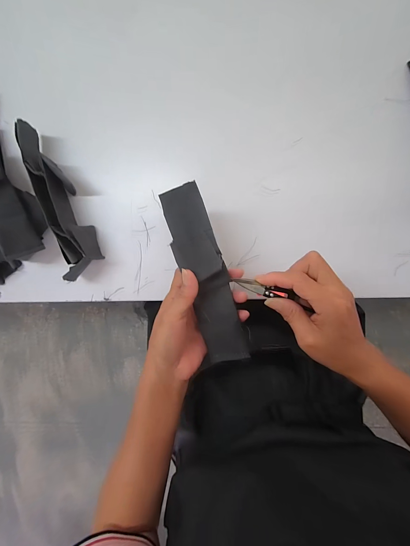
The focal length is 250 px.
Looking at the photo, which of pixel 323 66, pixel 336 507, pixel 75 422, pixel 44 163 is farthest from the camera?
pixel 75 422

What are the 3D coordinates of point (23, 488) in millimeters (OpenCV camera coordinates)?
(-1163, 1380, 1594)

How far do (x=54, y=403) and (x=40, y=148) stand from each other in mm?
1518

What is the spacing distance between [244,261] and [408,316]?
1.14 meters

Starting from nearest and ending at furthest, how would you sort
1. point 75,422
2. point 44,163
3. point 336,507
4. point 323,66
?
point 336,507
point 44,163
point 323,66
point 75,422

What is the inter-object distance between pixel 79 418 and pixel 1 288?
136.2cm

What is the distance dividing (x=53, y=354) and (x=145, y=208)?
4.253 ft

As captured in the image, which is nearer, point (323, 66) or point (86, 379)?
point (323, 66)

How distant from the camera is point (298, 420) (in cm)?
28.5

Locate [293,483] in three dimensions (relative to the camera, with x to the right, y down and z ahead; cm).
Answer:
(7.2, 17.0, 20.1)

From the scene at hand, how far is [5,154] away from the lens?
0.35 meters

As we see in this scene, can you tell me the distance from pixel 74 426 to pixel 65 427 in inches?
2.70

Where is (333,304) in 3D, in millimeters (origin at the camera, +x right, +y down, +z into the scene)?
(108, 26, 208)

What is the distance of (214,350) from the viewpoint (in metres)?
0.28

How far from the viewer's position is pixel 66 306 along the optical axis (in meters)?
1.24

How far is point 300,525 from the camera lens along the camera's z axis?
0.17 metres

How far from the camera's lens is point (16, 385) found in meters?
1.35

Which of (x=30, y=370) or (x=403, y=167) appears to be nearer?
(x=403, y=167)

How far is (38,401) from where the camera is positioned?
54.79 inches

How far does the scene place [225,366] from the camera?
0.35 meters

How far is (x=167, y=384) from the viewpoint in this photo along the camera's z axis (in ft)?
0.82

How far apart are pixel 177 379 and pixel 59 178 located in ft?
0.97

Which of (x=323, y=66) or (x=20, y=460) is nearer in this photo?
(x=323, y=66)
